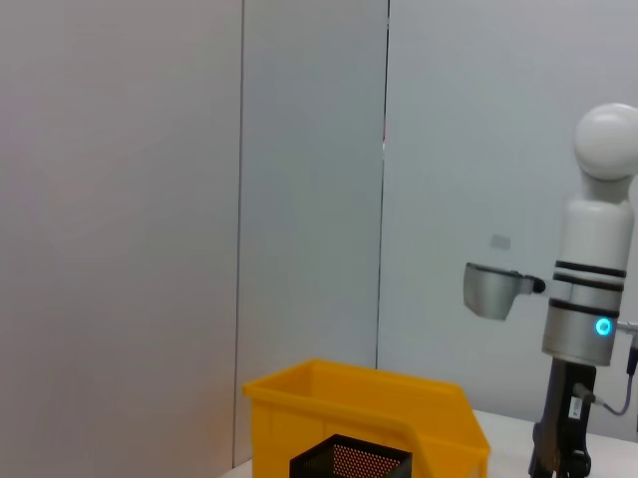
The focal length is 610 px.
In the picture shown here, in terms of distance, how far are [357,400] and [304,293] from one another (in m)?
0.19

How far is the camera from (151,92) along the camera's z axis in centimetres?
55.4

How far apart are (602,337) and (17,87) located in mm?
523

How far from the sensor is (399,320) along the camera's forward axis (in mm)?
1054

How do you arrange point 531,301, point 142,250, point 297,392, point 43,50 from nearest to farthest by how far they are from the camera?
point 43,50, point 142,250, point 297,392, point 531,301

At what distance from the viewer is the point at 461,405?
63.5 centimetres

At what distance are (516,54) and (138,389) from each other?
753mm

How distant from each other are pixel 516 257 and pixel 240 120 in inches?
20.44

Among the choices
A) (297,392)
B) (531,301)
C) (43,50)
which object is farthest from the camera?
(531,301)

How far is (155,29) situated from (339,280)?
1.585ft

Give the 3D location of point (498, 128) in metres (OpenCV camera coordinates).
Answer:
(0.296, -0.180, 0.971)

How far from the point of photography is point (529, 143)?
95.0cm

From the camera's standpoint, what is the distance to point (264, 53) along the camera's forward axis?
28.03 inches

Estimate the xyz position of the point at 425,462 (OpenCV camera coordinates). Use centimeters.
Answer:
(9.5, 18.7, 51.8)

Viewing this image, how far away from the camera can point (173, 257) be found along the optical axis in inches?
23.43

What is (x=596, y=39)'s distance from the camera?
2.963ft

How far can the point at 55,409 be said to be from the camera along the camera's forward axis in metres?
0.50

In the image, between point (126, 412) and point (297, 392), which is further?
point (297, 392)

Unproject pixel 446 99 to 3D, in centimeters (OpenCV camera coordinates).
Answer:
(22.1, -23.7, 100.9)

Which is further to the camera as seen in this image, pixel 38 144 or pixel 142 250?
pixel 142 250

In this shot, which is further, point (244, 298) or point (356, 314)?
point (356, 314)

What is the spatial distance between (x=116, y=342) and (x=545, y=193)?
0.69 meters

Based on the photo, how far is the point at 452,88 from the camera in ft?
3.29
